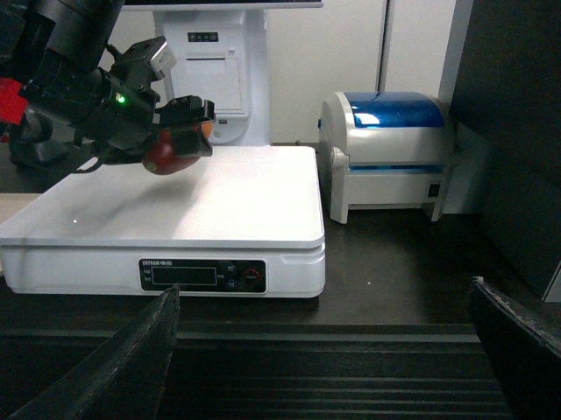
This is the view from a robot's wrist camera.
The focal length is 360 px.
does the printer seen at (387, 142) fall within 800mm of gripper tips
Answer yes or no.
Yes.
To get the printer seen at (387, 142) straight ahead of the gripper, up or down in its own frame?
Down.
